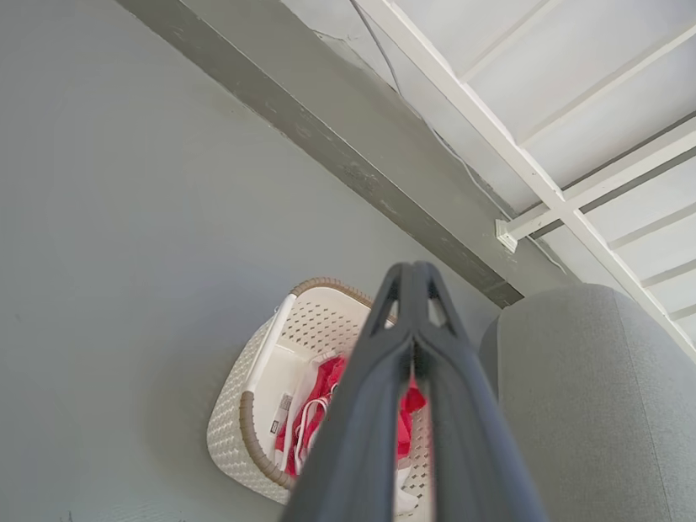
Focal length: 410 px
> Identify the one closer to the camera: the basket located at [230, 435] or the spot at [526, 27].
The basket located at [230, 435] is nearer the lens.
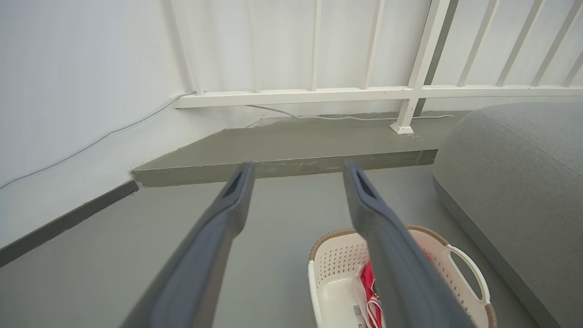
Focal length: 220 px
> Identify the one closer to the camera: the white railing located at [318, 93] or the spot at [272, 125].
The white railing located at [318, 93] is nearer the lens.
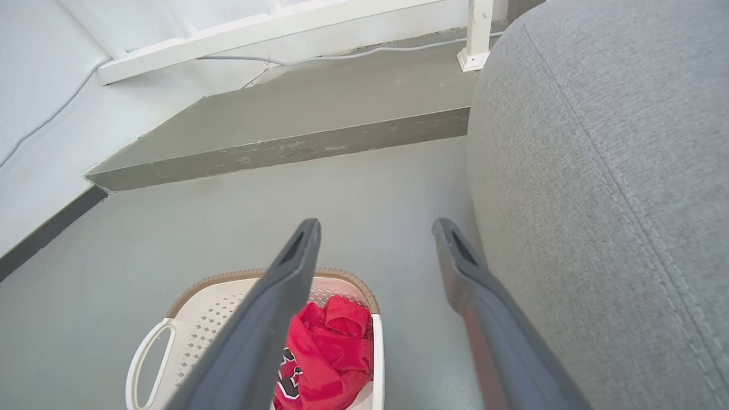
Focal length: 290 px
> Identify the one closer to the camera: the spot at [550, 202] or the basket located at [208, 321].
The spot at [550, 202] is nearer the lens.
